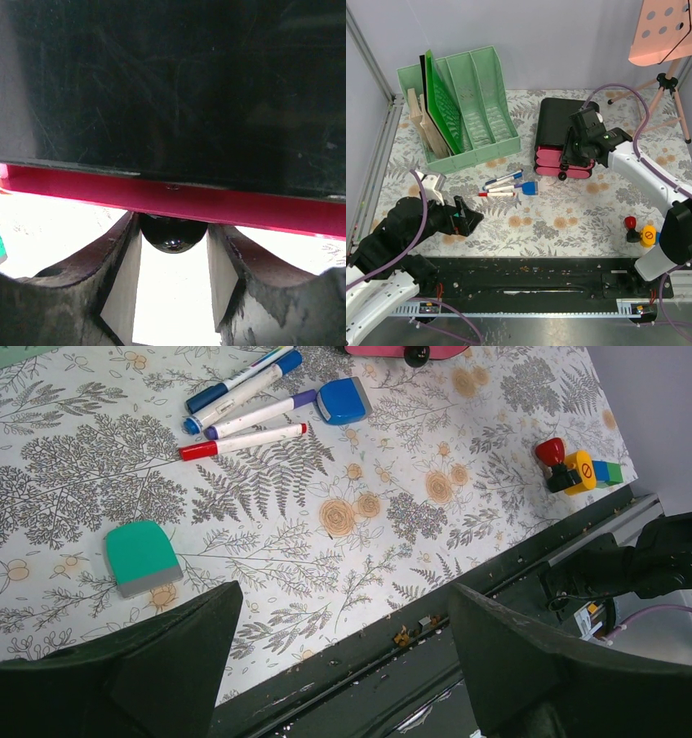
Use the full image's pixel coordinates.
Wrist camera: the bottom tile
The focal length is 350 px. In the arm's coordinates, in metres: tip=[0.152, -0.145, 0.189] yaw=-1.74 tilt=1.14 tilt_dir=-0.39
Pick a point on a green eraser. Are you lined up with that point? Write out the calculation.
Green eraser: at (141, 556)
Going straight down, the gripper lands at: (254, 606)
Gap right in the picture ≈ -0.090 m
Gap up in the picture ≈ 0.033 m
Picture right, in the arm's axes = (cos(yaw), sin(yaw)) = (cos(-1.74), sin(-1.74)) = (-0.168, -0.986)
Picture up, in the arm's axes = (-sin(yaw), cos(yaw)) = (0.986, -0.168)
Move = gap right × picture right + gap up × picture up = -0.090 × (-0.168, -0.986) + 0.033 × (0.986, -0.168) = (0.048, 0.083) m
New position = tip + move = (0.152, -0.145) + (0.048, 0.083) = (0.200, -0.062) m
Length of the move = √(0.048² + 0.083²) = 0.096 m
Lined up (within 0.02 m)? 0.096 ≥ 0.02, so no
